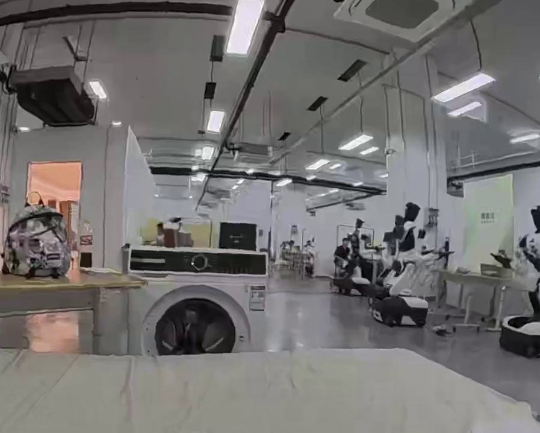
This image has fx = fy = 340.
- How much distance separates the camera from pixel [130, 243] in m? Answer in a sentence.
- The depth is 6.33 metres.
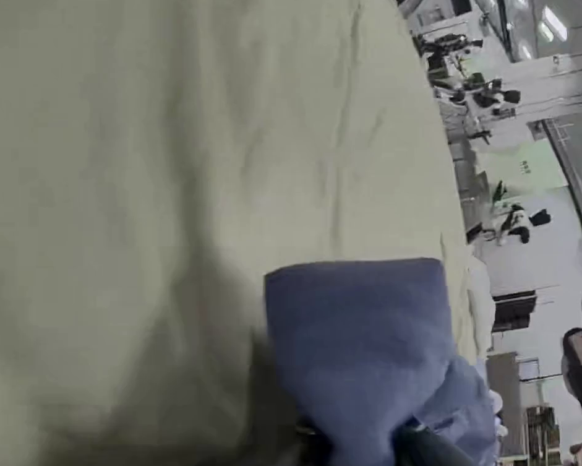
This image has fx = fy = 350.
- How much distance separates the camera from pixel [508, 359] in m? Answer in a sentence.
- The depth is 3.14 metres.
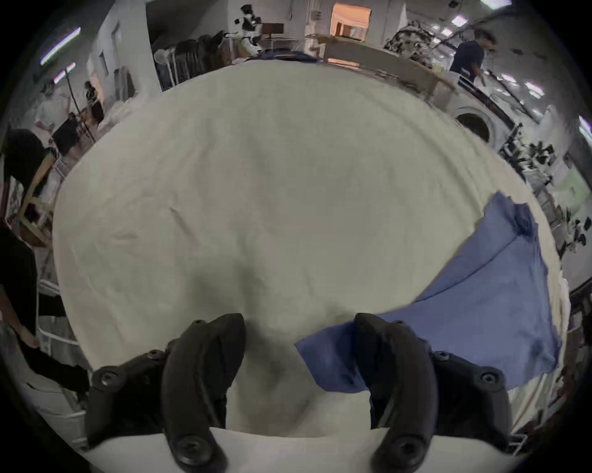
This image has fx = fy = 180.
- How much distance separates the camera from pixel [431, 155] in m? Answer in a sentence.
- The depth is 0.20 metres.
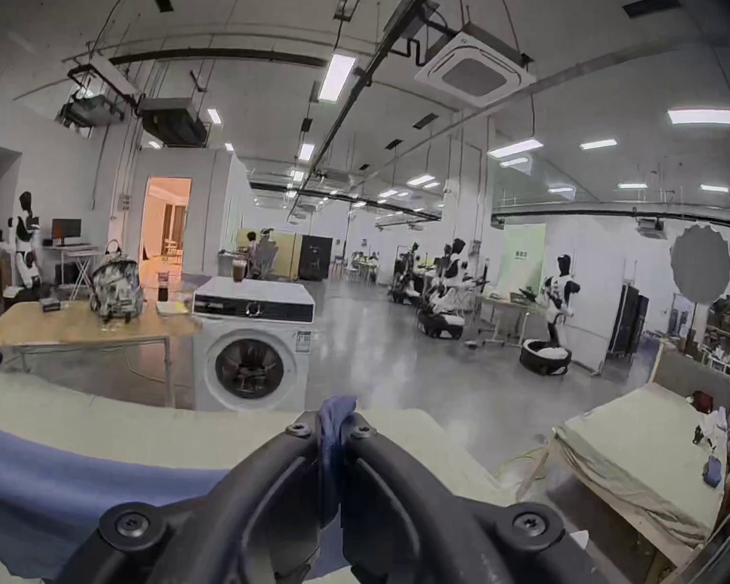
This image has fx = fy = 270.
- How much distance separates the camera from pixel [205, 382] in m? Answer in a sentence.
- The depth is 1.17 metres.
